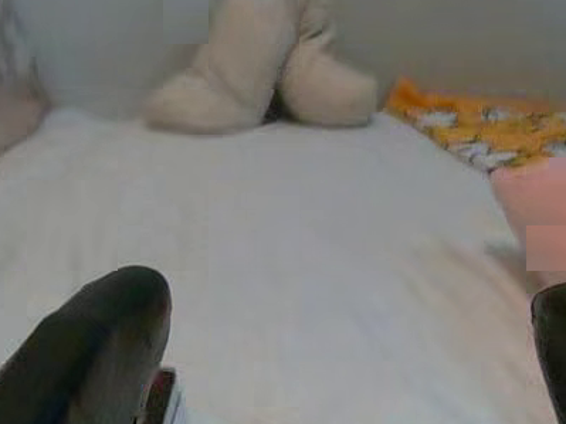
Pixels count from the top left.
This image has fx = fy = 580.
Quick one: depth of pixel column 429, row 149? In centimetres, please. Roughly 103.9cm
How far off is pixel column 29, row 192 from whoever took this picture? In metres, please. Roughly 0.830m
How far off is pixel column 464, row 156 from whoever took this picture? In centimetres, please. Roughly 99.7cm
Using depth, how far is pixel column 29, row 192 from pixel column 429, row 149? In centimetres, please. Roughly 65.9cm
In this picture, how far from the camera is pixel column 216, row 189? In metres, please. Roughly 0.835m
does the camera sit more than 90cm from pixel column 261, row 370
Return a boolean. False
